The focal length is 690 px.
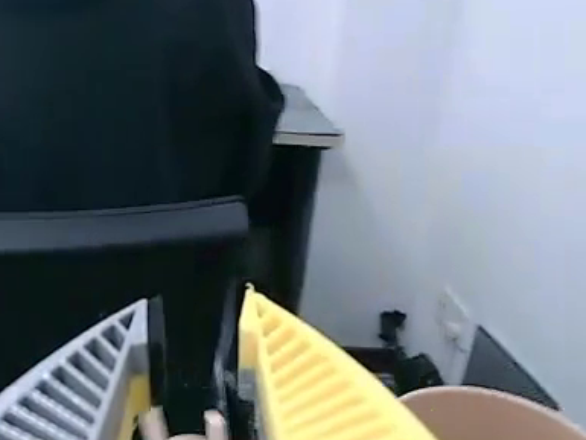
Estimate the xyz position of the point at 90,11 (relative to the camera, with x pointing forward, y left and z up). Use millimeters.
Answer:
(502, 151, 156)

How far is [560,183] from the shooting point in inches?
43.80

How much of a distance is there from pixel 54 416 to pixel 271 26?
4.967ft

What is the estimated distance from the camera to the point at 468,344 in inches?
54.33

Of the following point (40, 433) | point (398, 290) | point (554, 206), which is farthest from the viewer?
point (398, 290)

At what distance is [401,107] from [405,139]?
0.07 metres

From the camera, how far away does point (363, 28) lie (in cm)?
146.1

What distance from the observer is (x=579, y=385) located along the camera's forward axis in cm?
107.6

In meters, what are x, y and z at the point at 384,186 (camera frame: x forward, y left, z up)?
(1.548, -0.197, 0.073)

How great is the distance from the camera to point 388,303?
1634 mm

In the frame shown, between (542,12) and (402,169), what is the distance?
1.521ft

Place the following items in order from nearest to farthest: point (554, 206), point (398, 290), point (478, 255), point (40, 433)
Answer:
point (40, 433), point (554, 206), point (478, 255), point (398, 290)

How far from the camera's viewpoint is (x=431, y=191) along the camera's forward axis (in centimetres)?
151.5

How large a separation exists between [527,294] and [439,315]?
12.37 inches

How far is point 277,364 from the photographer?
10.9cm

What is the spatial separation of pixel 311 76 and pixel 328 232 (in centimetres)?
35.2

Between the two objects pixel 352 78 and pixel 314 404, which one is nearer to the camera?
pixel 314 404

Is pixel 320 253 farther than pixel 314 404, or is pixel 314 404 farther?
pixel 320 253

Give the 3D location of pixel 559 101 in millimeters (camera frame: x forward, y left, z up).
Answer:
(1114, -401, 181)

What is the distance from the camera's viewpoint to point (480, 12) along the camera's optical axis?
4.329ft

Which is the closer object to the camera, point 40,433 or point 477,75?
point 40,433

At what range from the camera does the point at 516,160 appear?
1219 millimetres

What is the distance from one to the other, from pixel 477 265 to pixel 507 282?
0.319ft
